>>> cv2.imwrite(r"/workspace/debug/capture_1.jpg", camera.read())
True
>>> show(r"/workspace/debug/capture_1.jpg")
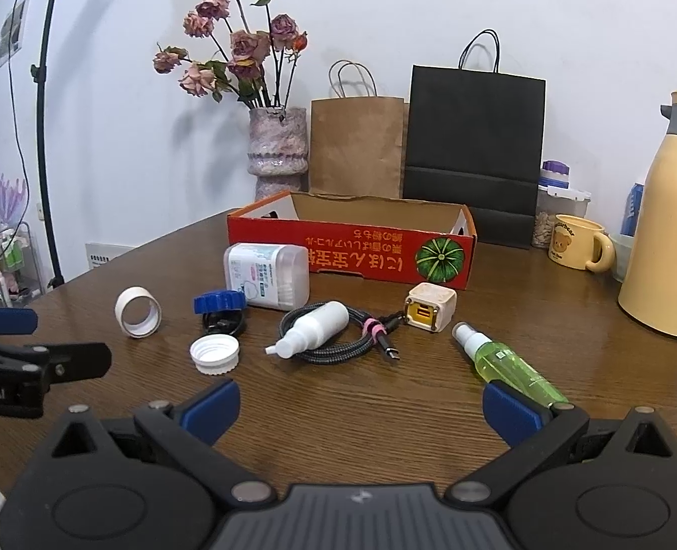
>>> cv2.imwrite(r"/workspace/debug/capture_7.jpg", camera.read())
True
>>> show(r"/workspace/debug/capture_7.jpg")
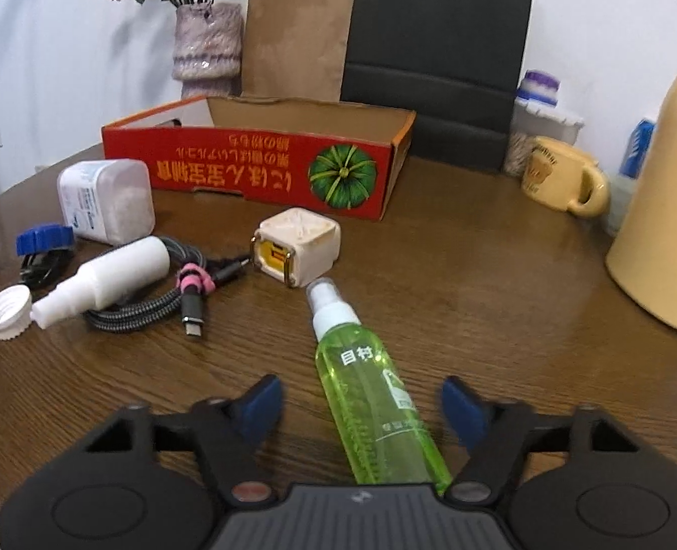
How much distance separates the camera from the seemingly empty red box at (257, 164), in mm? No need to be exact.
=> Around 326 mm.
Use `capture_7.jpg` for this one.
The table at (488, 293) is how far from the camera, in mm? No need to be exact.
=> Around 251 mm.
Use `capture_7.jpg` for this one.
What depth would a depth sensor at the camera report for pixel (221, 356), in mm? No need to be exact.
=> Around 187 mm.
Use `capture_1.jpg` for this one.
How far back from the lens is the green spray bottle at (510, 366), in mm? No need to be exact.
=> Around 250 mm.
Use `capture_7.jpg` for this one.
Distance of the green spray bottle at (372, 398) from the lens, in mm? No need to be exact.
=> Around 135 mm.
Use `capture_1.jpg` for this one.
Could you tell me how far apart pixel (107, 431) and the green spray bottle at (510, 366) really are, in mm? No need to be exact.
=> Around 257 mm.
